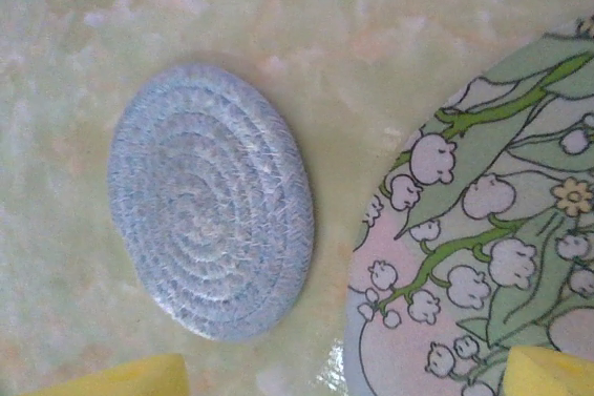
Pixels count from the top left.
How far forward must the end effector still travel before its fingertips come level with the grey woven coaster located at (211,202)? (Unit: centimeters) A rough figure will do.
About 7 centimeters, forward only.
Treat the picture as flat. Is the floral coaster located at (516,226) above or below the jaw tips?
The floral coaster located at (516,226) appears above the jaw tips in the picture.
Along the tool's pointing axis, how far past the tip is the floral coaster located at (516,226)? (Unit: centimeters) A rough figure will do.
Roughly 2 centimeters.
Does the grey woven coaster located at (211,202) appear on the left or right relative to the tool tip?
I'm going with left.
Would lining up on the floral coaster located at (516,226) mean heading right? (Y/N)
Y.
